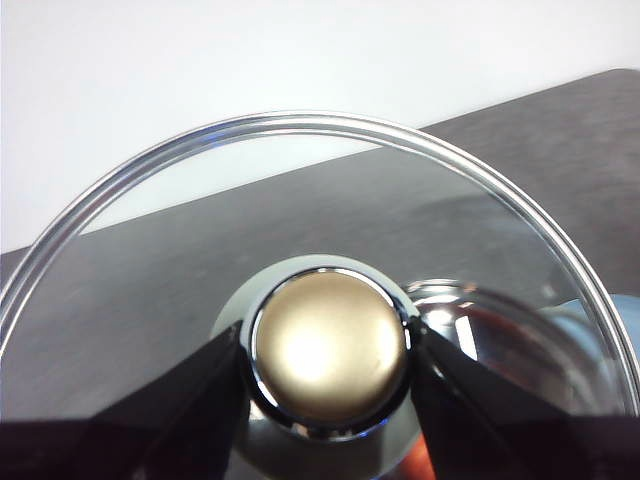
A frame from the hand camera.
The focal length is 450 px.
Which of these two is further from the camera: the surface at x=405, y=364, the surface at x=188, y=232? the surface at x=188, y=232
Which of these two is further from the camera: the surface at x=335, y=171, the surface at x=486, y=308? the surface at x=335, y=171
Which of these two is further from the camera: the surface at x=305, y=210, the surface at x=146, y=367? the surface at x=305, y=210
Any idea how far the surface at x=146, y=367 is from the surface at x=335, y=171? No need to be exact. 47cm
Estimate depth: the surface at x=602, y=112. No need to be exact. 90cm
